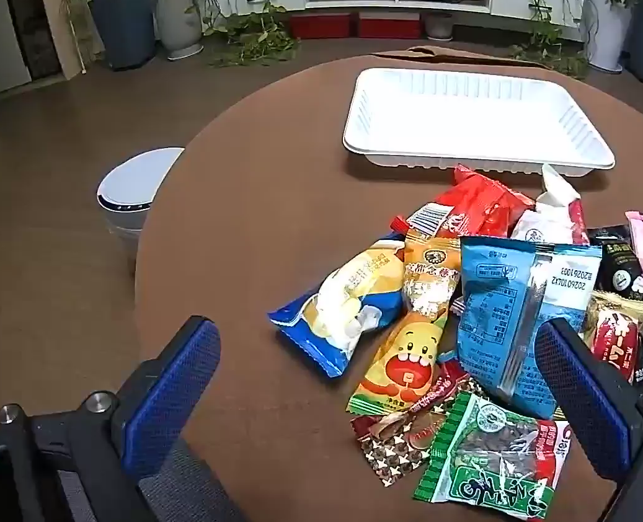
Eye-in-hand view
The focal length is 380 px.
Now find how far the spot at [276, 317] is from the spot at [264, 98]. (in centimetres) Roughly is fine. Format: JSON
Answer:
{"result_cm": 40}
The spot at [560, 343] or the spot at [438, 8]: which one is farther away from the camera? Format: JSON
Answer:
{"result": "spot at [438, 8]"}
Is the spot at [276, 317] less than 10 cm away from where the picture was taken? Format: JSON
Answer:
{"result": false}
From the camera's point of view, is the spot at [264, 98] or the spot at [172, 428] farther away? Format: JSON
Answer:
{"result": "spot at [264, 98]"}
